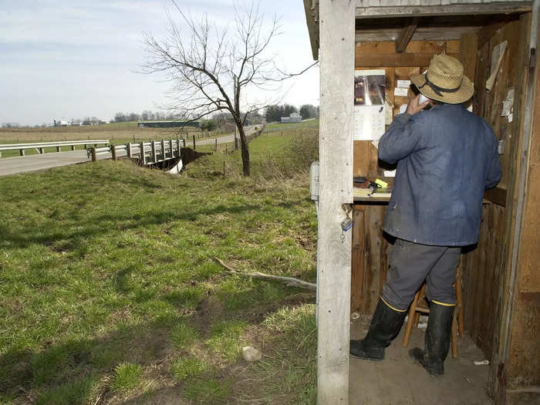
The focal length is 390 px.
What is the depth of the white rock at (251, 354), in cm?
324.0
